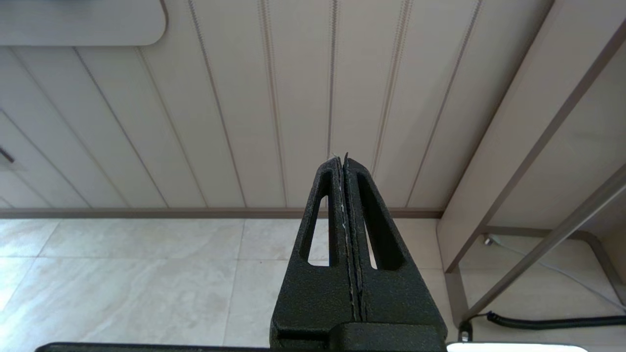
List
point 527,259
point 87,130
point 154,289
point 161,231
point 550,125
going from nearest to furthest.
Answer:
point 550,125, point 527,259, point 87,130, point 154,289, point 161,231

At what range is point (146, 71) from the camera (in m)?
0.624

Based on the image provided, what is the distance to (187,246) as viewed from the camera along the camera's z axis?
923 millimetres

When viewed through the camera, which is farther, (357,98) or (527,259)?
(357,98)

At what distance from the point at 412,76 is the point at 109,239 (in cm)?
94.4

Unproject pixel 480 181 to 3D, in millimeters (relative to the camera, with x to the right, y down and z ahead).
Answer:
(368, 6, 720)

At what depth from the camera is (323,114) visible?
27.98 inches

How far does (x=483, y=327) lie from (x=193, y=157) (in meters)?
0.850

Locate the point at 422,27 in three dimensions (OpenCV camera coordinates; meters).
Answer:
(0.188, -0.267, 0.567)

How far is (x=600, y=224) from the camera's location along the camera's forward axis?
3.019ft

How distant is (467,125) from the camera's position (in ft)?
2.405

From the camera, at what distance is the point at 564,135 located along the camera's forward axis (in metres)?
0.690

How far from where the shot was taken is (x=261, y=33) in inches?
22.54

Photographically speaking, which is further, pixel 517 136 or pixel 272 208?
pixel 272 208

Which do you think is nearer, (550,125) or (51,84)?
(550,125)

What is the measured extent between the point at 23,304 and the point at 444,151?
1.161 meters

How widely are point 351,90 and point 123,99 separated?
481 millimetres

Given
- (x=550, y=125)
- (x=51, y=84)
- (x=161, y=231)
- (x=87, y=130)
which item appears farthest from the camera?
(x=161, y=231)

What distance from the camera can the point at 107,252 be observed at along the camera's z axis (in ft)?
3.013

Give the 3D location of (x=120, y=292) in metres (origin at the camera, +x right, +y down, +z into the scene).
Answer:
(-0.523, 0.304, 0.844)

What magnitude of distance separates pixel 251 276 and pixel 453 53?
0.717 m

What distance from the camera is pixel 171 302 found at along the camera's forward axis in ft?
2.709

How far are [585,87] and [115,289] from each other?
1083 mm
